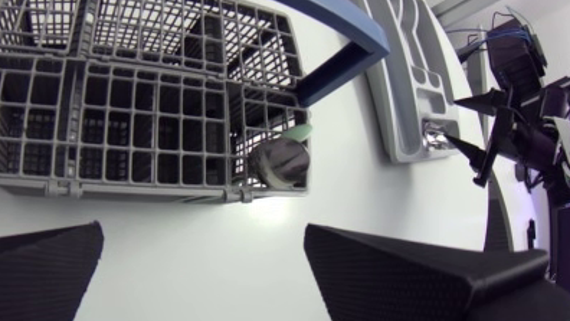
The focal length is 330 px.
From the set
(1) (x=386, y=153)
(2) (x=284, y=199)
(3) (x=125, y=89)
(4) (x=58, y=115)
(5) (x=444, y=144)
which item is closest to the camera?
(4) (x=58, y=115)

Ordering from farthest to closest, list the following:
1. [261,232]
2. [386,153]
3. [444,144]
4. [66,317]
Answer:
[444,144]
[386,153]
[261,232]
[66,317]

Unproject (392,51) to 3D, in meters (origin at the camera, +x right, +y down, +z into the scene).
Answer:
(0.195, -0.184, 0.530)

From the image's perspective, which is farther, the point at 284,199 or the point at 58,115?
the point at 284,199

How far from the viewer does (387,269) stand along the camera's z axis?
0.070m

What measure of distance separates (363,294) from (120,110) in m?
0.149

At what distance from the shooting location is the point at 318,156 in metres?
0.407

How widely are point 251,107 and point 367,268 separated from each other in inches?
6.23

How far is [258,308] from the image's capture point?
0.320 meters

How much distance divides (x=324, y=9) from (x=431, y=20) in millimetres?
657

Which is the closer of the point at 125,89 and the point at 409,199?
the point at 125,89

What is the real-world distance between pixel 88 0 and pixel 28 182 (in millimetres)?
119

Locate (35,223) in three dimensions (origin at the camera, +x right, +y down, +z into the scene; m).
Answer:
(-0.202, 0.056, 0.208)

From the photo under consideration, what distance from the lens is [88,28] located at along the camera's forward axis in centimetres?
15.7

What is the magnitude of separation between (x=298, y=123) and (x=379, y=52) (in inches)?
3.44

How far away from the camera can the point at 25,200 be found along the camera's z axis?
8.09 inches

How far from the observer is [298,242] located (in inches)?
14.36

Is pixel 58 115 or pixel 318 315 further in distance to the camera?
pixel 318 315

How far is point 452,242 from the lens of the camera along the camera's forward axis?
1.978 feet

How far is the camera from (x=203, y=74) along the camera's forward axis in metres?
0.194

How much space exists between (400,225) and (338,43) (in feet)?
0.970

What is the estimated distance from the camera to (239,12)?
0.232 meters

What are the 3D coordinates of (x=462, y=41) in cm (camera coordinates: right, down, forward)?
(91.8, -55.8, 137.5)
